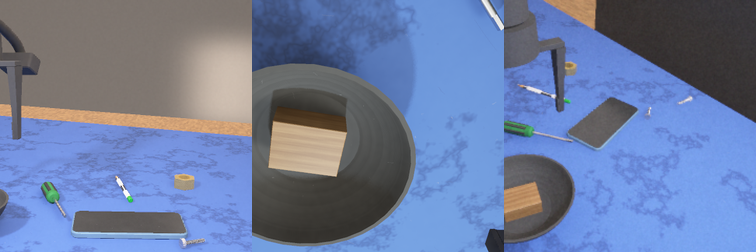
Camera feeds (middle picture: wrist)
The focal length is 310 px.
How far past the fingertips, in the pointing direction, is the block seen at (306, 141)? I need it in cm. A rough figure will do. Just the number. 9
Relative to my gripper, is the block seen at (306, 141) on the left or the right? left
